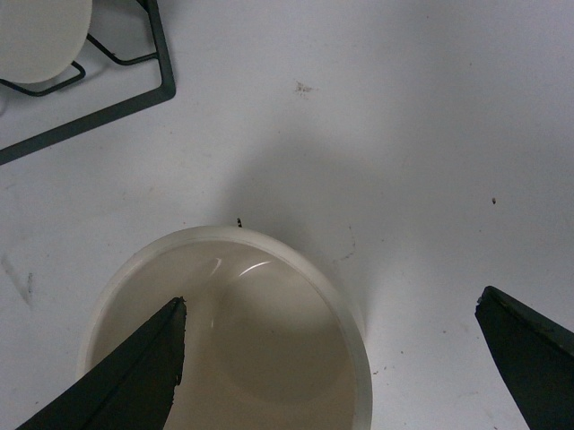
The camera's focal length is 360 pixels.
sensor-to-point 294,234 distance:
0.191 meters
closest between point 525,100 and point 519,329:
point 519,329
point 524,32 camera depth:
0.176 meters
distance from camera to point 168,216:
0.208 meters
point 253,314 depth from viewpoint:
0.189 meters
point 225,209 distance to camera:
0.201 meters
